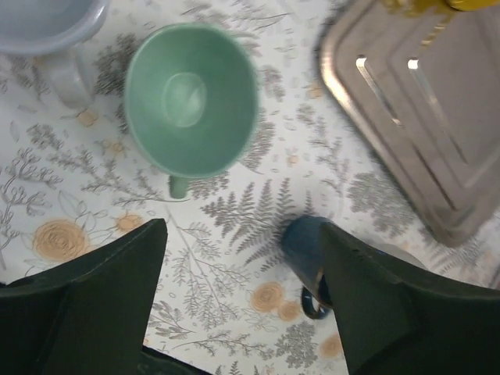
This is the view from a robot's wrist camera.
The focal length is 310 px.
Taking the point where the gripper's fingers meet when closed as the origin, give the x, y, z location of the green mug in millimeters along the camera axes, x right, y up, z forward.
(-41, 93, 99)

